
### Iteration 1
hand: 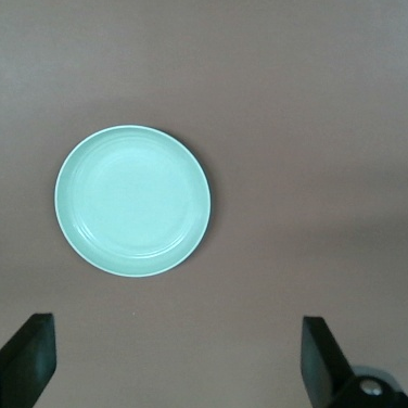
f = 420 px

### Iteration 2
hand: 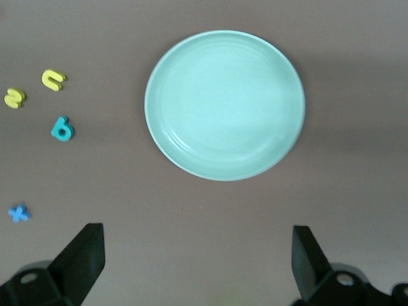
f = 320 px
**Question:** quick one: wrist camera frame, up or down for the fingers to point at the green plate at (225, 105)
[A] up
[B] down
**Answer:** [A] up

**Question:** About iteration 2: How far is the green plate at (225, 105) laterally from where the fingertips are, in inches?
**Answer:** Right: 0.7in

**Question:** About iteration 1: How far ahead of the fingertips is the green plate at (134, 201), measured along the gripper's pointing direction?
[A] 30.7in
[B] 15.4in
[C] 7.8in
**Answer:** [B] 15.4in

